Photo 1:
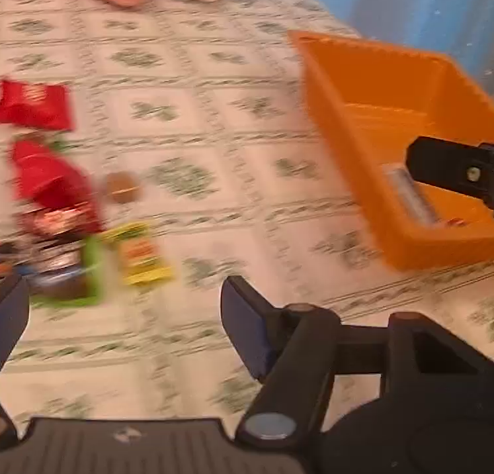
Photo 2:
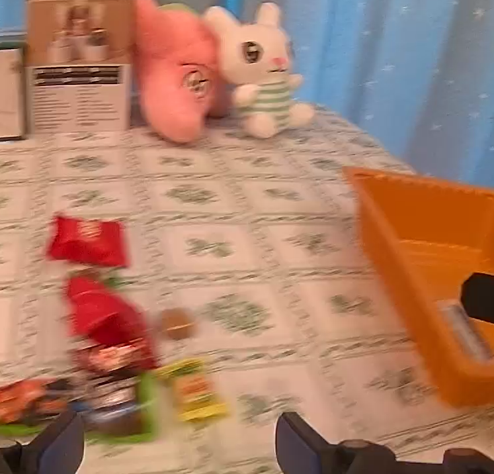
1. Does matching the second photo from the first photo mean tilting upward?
yes
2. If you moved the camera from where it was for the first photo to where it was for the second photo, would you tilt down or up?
up
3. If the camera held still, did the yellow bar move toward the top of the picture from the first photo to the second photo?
no
